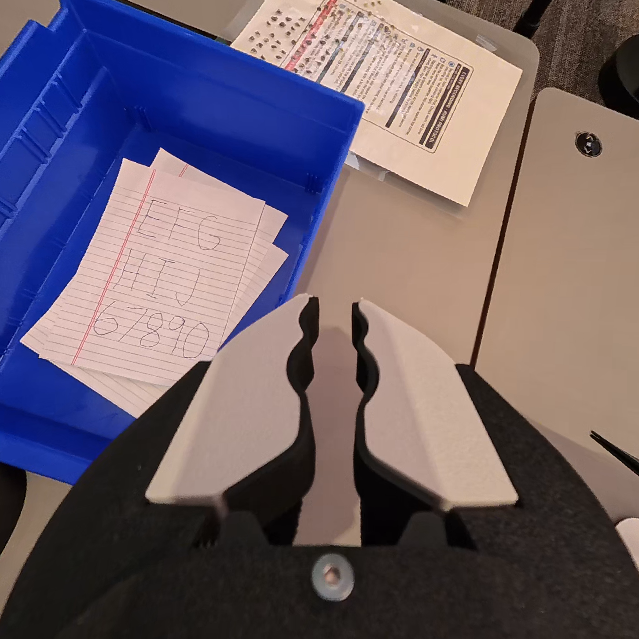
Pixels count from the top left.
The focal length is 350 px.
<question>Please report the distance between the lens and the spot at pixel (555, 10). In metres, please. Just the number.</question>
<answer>1.415</answer>
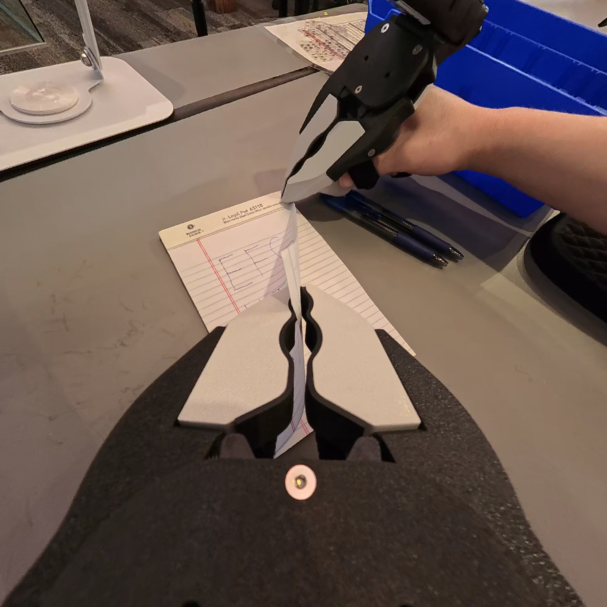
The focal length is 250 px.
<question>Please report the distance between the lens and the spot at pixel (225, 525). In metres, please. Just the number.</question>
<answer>0.044</answer>
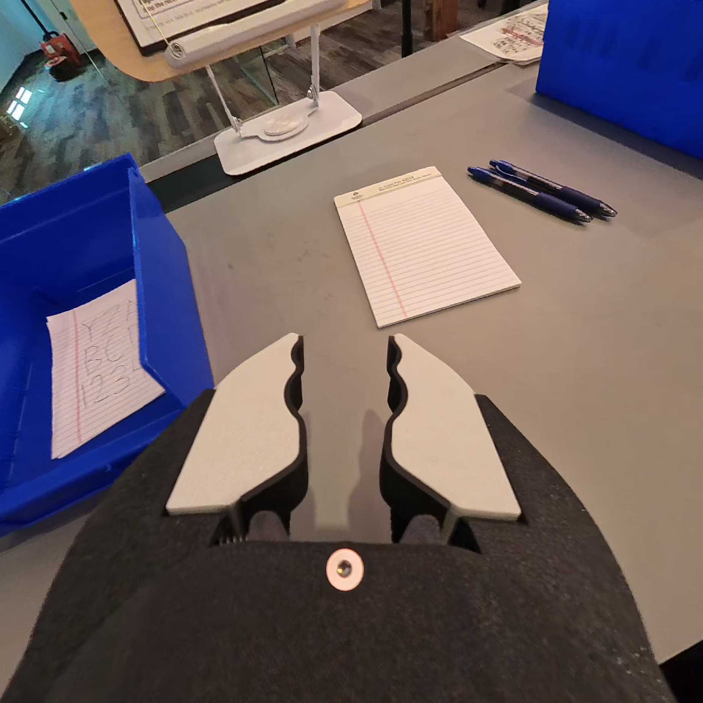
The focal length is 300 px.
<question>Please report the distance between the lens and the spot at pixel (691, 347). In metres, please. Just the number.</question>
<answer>0.212</answer>
